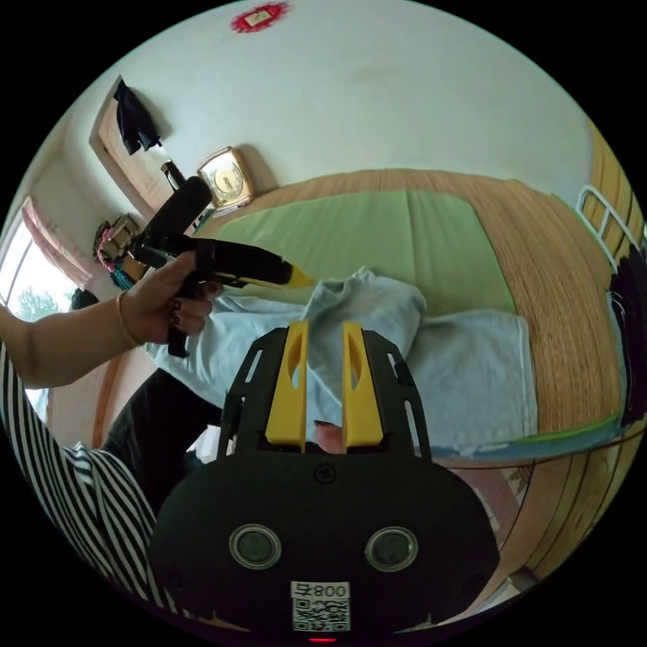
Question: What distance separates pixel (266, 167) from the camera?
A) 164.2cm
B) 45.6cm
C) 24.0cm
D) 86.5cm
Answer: D

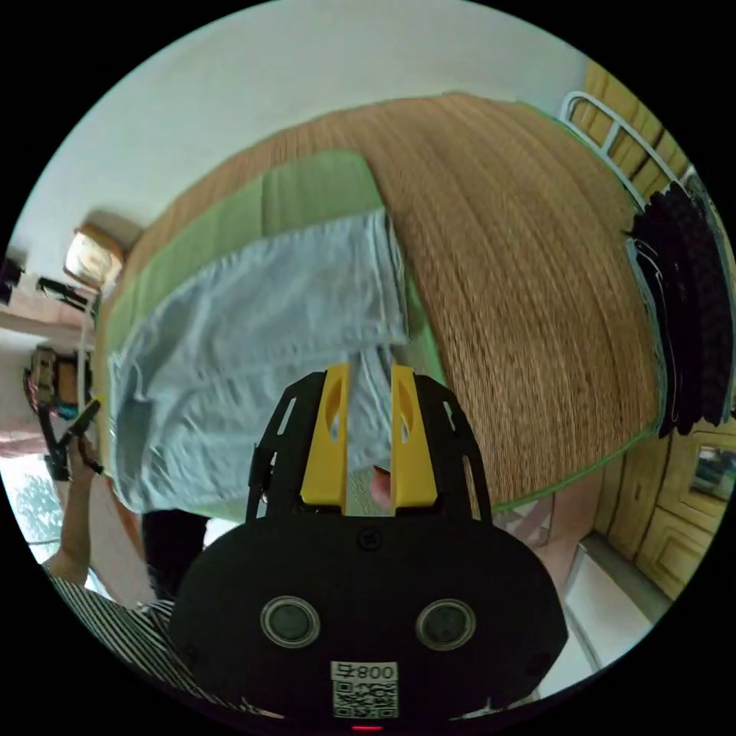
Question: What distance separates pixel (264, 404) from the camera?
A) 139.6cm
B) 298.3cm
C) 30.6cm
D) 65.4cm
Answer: C

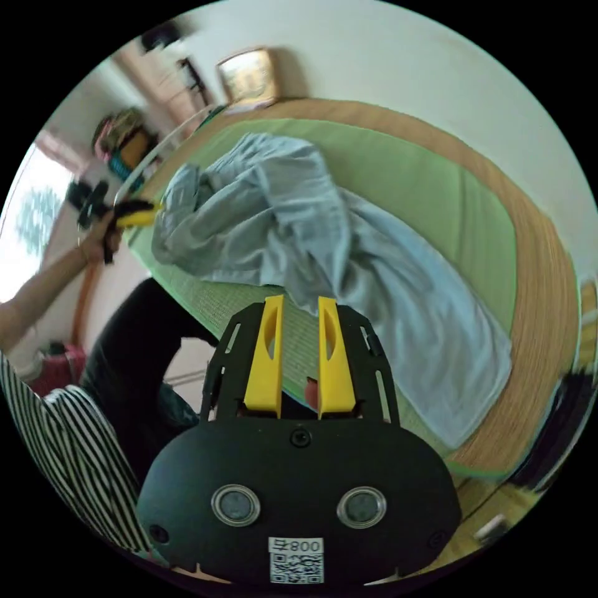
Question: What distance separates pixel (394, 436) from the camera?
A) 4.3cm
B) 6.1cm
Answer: A

